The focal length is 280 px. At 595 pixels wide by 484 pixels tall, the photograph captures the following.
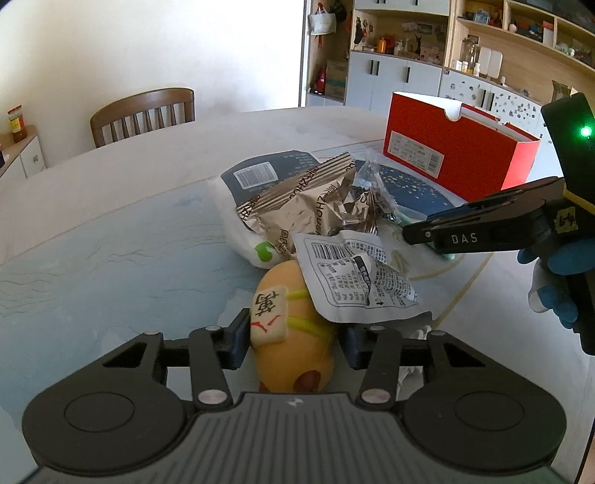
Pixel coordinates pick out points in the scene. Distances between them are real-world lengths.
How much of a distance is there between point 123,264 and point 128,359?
0.157 meters

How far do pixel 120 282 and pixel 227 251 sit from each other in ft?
0.306

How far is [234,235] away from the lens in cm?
19.5

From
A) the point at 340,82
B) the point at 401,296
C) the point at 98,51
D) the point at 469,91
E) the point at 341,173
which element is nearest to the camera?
the point at 401,296

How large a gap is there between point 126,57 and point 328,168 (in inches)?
43.34

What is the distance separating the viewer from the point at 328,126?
20.80 inches

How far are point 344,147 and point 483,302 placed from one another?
1.074 ft

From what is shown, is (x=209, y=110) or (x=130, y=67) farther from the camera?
(x=209, y=110)

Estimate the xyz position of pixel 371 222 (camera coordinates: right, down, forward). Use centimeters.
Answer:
(5.6, -2.0, 19.7)

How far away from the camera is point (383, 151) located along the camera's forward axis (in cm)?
42.2

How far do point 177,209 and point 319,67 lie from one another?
311.1 centimetres

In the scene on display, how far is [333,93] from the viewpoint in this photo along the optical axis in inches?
101.30

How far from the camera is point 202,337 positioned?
0.313ft

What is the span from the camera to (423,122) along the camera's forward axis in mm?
339

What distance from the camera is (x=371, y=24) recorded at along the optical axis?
203.0 cm

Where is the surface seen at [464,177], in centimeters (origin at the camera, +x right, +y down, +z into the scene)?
(22.9, -9.7, 31.9)

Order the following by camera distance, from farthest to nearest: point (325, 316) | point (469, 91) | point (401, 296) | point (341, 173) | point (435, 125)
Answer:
point (469, 91) > point (435, 125) > point (341, 173) > point (401, 296) > point (325, 316)

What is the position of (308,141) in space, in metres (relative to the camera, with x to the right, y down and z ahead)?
(0.023, -0.181, 0.447)

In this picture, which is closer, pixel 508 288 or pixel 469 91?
pixel 508 288

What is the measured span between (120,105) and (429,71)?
2.092 m

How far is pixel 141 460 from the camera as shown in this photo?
0.114 feet

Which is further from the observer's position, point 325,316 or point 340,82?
point 340,82

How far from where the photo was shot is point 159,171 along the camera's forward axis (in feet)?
1.120
